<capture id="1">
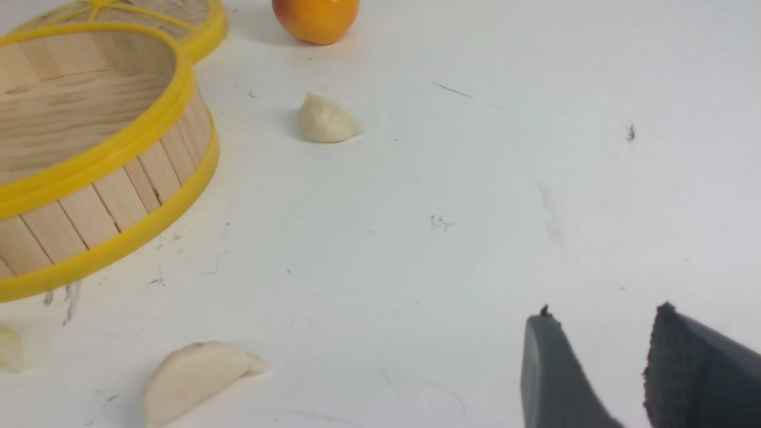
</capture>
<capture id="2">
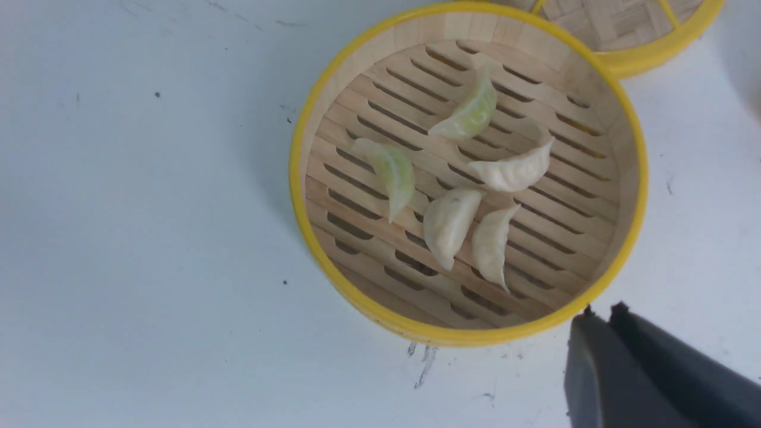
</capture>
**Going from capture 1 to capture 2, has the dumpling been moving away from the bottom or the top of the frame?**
the top

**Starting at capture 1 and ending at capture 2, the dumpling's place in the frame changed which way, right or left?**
right

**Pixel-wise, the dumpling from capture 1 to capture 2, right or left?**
right

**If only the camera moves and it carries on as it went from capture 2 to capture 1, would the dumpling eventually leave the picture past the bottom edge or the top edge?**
the top edge

